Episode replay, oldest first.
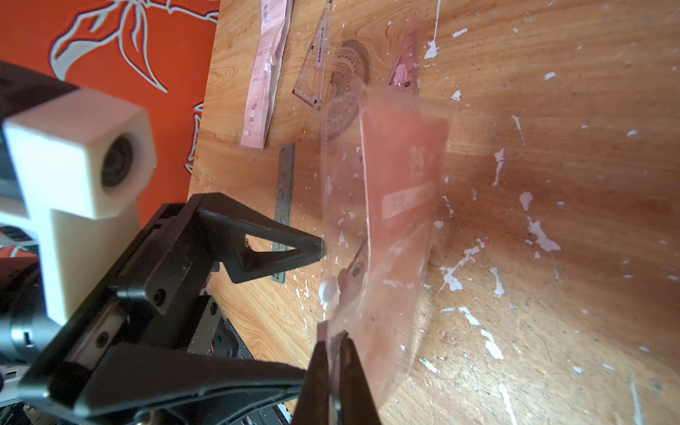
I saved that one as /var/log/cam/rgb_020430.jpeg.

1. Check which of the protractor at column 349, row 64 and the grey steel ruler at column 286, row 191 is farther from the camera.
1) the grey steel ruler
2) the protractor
1)
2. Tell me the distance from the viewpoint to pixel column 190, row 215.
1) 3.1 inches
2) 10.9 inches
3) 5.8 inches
3)
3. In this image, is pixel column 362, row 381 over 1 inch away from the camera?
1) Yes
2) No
1)
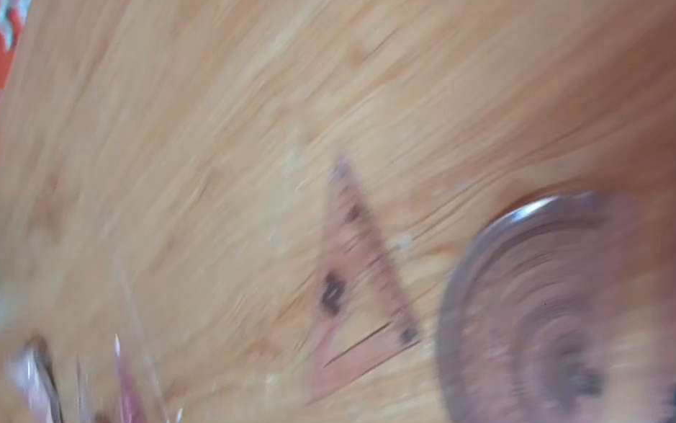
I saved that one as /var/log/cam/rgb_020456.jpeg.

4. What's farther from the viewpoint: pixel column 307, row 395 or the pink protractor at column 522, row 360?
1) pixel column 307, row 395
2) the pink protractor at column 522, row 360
1)
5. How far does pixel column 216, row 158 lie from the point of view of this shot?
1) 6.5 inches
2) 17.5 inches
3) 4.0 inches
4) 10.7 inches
4)
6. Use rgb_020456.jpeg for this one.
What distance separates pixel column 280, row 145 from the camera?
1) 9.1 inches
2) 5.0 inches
1)
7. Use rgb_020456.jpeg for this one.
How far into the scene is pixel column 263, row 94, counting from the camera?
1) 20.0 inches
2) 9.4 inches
2)
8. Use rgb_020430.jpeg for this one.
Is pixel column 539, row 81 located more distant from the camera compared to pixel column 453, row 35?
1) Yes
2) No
2)
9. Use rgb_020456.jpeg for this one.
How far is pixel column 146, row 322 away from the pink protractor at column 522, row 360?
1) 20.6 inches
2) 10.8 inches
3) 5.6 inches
2)
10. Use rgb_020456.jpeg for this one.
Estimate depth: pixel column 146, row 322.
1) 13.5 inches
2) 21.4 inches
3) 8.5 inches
1)
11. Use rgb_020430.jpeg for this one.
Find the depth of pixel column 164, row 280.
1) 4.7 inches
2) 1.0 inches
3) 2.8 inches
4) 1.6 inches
1)
